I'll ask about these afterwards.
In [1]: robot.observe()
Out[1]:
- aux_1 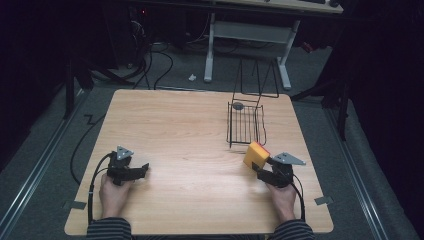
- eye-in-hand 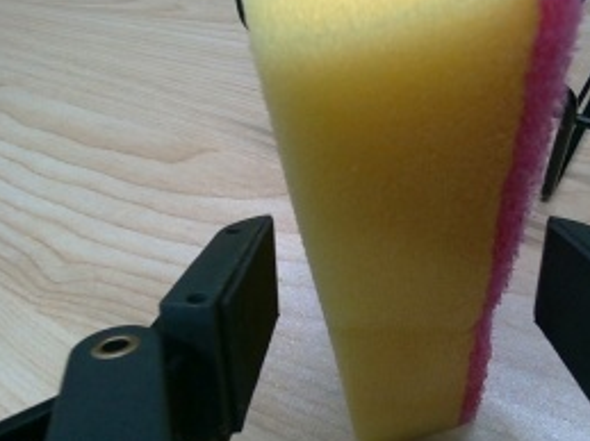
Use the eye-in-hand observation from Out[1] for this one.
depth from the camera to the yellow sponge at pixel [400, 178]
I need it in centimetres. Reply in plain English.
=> The camera depth at the yellow sponge at pixel [400, 178] is 5.3 cm.
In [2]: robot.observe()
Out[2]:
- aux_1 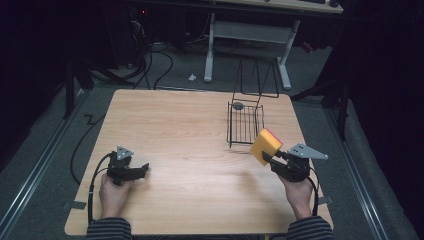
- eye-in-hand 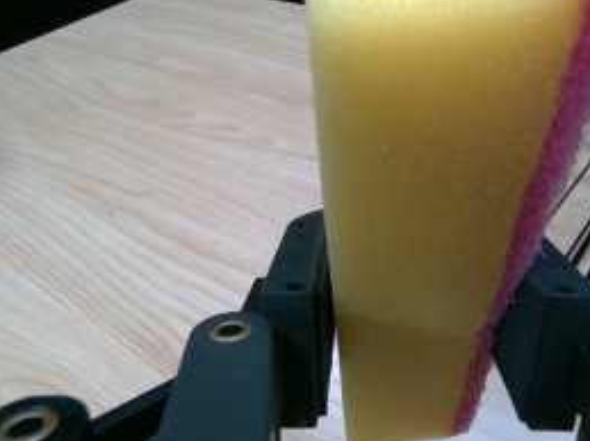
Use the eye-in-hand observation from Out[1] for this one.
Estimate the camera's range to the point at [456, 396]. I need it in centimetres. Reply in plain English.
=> The camera depth at the point at [456, 396] is 10.2 cm.
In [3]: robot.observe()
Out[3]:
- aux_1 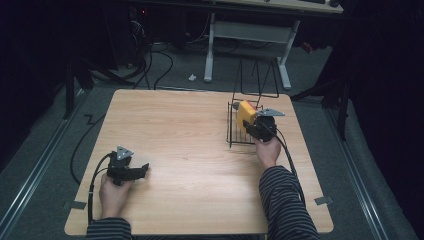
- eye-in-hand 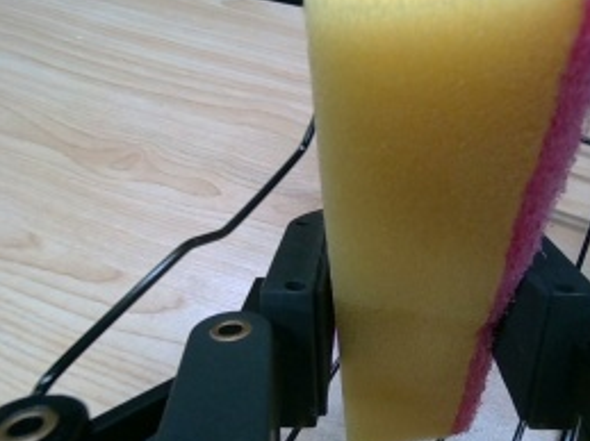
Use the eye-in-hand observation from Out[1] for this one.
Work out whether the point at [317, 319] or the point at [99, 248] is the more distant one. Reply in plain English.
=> Looking at the point at [317, 319] and the point at [99, 248], the one further back is the point at [99, 248].
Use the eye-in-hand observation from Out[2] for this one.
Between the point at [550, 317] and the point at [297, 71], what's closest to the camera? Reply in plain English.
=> From the camera's viewpoint, the closer of the point at [550, 317] and the point at [297, 71] is the point at [550, 317].
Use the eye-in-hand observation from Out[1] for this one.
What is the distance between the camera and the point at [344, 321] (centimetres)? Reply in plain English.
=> The distance between the camera and the point at [344, 321] comes out to 7.5 cm.
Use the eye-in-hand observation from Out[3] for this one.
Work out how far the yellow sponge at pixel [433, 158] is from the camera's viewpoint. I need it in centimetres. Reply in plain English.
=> Measured from the camera, the yellow sponge at pixel [433, 158] is 5.0 cm away.
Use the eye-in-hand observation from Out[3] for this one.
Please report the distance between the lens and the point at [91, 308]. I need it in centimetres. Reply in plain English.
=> Looking through the camera, the point at [91, 308] is about 21.4 cm away.
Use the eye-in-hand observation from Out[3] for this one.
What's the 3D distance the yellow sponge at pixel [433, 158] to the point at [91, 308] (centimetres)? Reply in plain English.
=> The Euclidean distance from the yellow sponge at pixel [433, 158] to the point at [91, 308] measures 19.5 cm.
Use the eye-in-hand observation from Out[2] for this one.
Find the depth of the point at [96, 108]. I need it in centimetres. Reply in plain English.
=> Measured from the camera, the point at [96, 108] is 46.6 cm away.
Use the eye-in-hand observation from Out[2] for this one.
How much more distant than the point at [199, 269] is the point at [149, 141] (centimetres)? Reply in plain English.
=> Relative to the camera, the point at [149, 141] is deeper than the point at [199, 269] by 11.5 cm.
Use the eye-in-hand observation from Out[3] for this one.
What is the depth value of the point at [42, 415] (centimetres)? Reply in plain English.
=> Seen from the camera, the point at [42, 415] lies at a depth of 6.0 cm.
